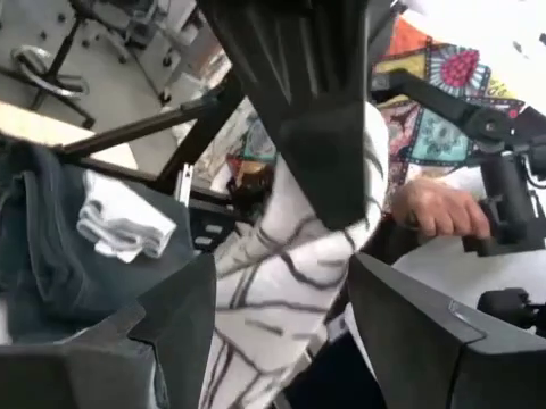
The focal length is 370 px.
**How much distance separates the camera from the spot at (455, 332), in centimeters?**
6 centimeters

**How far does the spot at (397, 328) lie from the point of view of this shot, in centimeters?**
8 centimeters

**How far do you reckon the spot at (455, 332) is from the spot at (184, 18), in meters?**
4.13 meters

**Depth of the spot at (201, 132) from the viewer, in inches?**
25 inches

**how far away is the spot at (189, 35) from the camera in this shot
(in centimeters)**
361 centimeters

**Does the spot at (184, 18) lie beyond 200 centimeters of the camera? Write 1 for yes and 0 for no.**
1

